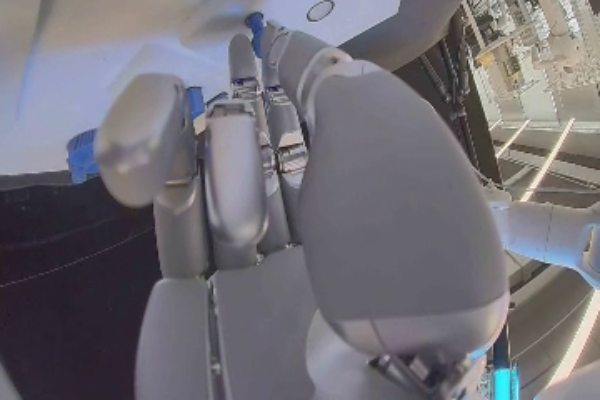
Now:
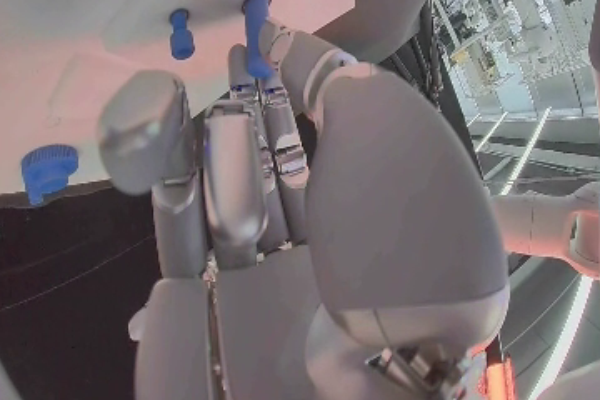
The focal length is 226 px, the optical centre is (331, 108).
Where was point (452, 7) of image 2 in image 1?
[479, 8]
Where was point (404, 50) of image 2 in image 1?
[432, 52]
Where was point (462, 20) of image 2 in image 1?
[488, 22]
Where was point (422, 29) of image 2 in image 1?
[451, 32]
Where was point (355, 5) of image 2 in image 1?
[398, 11]
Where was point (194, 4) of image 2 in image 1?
[265, 8]
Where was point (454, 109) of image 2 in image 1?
[477, 113]
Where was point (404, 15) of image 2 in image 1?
[438, 20]
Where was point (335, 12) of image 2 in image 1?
[380, 17]
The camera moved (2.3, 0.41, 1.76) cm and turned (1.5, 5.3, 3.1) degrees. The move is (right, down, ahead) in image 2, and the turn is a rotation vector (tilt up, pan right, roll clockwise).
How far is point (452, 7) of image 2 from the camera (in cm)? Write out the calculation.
Match in image 1: (479, 8)
Lens distortion: too large to triangulate
Depth by eye ~ 299.5 cm
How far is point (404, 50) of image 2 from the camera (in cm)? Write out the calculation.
Match in image 1: (432, 52)
Lens distortion: too large to triangulate
Depth by eye ~ 68.9 cm
